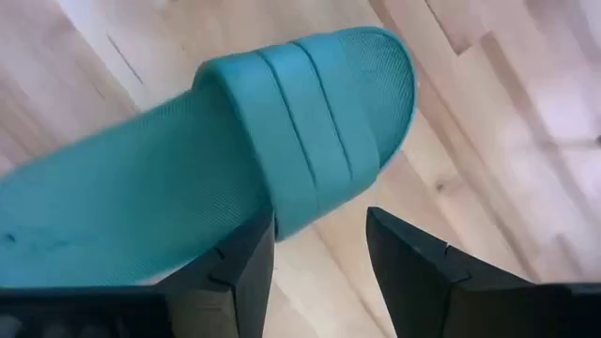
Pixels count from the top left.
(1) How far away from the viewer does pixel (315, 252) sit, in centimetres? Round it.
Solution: Roughly 22 centimetres
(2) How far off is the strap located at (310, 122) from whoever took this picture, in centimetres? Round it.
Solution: Roughly 16 centimetres
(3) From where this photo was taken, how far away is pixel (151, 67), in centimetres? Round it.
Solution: Roughly 19 centimetres
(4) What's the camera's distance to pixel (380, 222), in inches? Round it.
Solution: Roughly 4 inches
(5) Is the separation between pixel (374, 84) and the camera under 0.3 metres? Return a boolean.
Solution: True
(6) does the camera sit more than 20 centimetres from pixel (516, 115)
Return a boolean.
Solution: True
